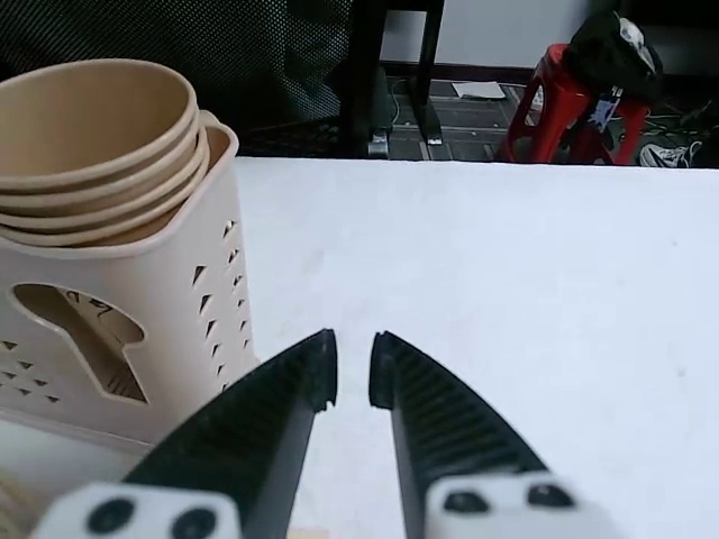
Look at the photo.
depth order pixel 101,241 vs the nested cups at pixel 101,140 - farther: nested cups at pixel 101,140
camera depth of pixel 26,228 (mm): 151
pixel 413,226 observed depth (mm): 382
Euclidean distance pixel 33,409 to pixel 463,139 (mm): 1674
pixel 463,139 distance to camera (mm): 1762
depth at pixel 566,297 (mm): 342
